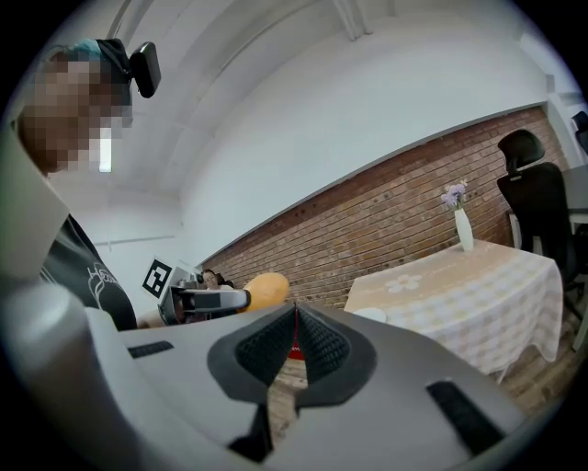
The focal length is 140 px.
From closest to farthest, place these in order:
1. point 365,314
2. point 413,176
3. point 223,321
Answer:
point 223,321
point 365,314
point 413,176

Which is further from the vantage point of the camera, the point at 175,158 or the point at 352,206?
the point at 175,158

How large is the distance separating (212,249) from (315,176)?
1736 mm

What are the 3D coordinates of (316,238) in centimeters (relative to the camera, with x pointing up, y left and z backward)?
(-3.4, -18.2, -118.4)

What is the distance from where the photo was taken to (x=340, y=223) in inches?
42.15

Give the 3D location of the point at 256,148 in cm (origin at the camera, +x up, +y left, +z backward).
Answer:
(88.8, 39.7, -126.9)

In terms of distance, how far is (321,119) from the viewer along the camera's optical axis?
922 millimetres

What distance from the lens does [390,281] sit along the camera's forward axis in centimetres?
63.0

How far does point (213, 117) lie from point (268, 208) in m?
1.725

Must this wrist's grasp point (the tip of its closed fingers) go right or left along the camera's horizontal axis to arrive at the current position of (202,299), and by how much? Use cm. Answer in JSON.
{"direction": "left", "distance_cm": 12.1}

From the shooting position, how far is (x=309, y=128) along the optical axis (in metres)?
0.979

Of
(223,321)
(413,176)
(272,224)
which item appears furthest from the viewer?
(272,224)

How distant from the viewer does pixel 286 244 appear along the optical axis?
135.2 centimetres

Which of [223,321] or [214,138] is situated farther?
[214,138]

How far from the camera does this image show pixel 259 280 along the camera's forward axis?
0.209 metres

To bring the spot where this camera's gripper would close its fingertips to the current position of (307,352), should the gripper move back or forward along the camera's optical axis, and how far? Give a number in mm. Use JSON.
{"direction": "back", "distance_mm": 20}

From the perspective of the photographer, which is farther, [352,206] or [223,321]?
[352,206]

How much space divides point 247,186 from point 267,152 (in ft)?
1.318

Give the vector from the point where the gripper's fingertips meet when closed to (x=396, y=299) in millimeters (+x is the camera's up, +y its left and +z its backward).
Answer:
(-206, -412, -349)

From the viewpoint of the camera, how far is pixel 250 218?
1379mm

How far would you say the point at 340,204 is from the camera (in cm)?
105.8

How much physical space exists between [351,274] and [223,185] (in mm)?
1734

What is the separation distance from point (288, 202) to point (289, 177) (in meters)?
0.218

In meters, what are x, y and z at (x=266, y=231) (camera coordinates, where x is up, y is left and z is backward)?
(0.037, 0.305, -1.466)

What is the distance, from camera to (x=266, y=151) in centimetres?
120.7

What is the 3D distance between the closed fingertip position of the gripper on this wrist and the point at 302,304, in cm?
1.4

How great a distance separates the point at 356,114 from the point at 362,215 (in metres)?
0.773
